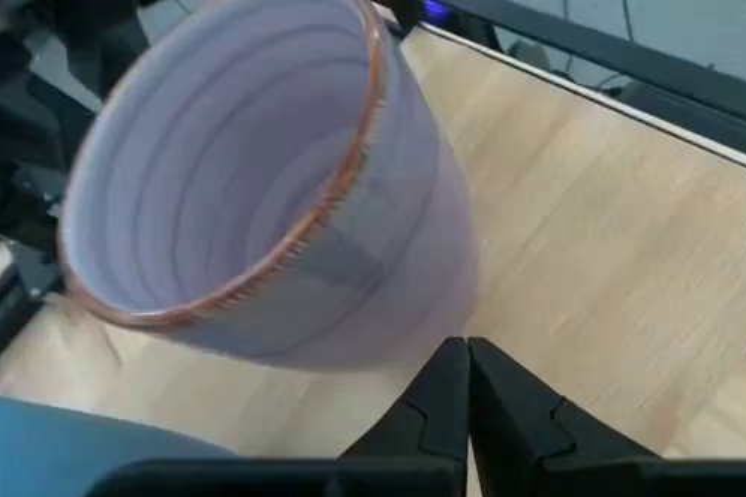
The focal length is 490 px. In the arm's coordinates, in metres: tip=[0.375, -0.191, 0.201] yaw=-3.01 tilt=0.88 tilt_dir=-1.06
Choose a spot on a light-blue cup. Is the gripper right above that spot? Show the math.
Light-blue cup: pixel (35, 451)
Spot straight below the gripper: (534, 401)
Error right in the image ≈ -0.083 m
Error up in the image ≈ -0.020 m
Image right, in the arm's axes = (cos(yaw), sin(yaw)) = (cos(-3.01), sin(-3.01)) = (-0.991, -0.131)
Image up, in the arm's axes = (-sin(yaw), cos(yaw)) = (0.131, -0.991)
Move = error right * image right + error up * image up = -0.083 * (-0.991, -0.131) + (-0.020) * (0.131, -0.991) = (0.080, 0.031) m
Target = tip + move = (0.375, -0.191) + (0.080, 0.031) = (0.455, -0.160) m
Length of the move = sqrt(0.080^2 + 0.031^2) = 0.086 m
Lined up (within 0.02 m)? 0.086 >= 0.02, so no
